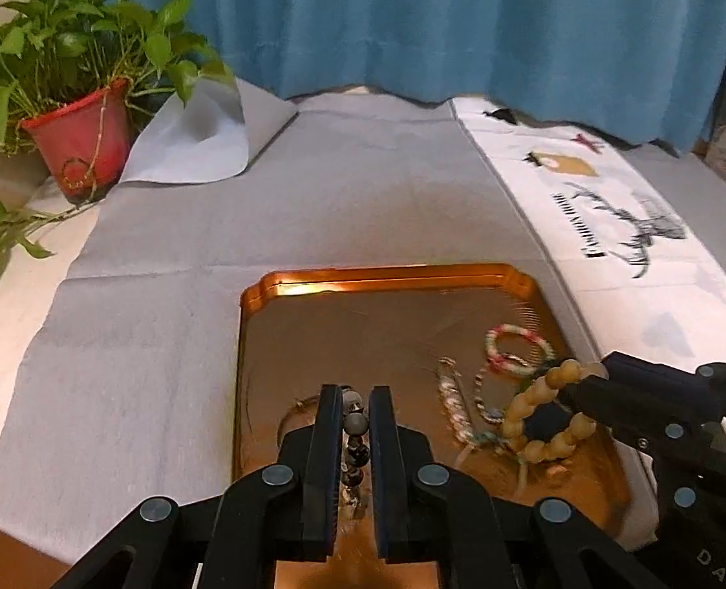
Measured from the camera, the closer of the copper tray at (385, 276) and the grey cloth at (178, 347) is the grey cloth.
The z-distance from the camera to the potted plant at (78, 114) is 33.7 centimeters.
Between the spot at (116, 207) and the spot at (177, 308), the one that lies farther from the camera is the spot at (116, 207).
Between the spot at (114, 31) and the spot at (624, 34), the one that comes first in depth is the spot at (114, 31).
The distance from the camera to the spot at (125, 2) is 29.9 centimeters.
Along the camera's viewing axis, the spot at (644, 299) is 34.8 centimeters out.
The Euclidean distance from the spot at (624, 34) to the grey cloth at (178, 347) measures 80.0 centimeters.
